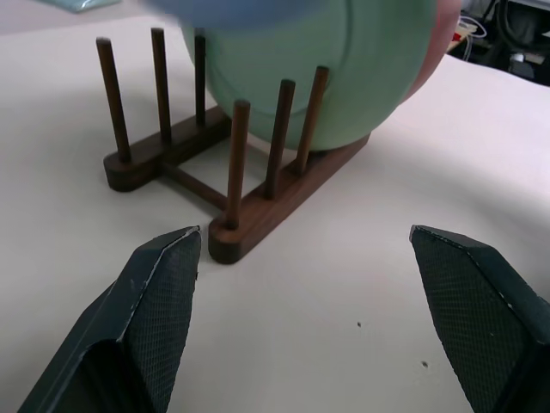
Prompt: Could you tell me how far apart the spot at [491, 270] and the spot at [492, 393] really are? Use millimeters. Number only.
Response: 24

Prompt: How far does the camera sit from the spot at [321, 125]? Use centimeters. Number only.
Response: 24.4

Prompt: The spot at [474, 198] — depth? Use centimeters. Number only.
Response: 30.4

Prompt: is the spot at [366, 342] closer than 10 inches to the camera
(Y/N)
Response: Y

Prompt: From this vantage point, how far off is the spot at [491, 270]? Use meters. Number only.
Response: 0.071

